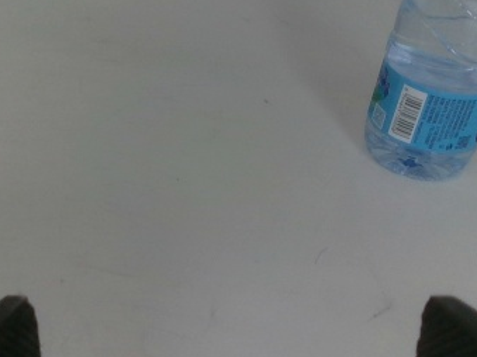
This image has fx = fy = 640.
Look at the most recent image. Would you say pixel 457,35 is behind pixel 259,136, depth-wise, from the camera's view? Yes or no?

No.

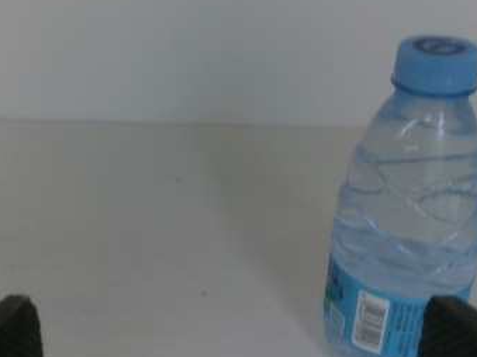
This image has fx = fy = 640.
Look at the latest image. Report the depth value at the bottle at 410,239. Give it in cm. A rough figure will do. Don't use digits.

Twenty-seven centimetres.

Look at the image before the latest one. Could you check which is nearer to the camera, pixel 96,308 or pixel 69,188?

Pixel 96,308.

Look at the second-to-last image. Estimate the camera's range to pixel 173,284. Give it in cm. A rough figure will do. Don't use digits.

Thirty centimetres.

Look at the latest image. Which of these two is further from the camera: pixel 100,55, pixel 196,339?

Pixel 100,55.

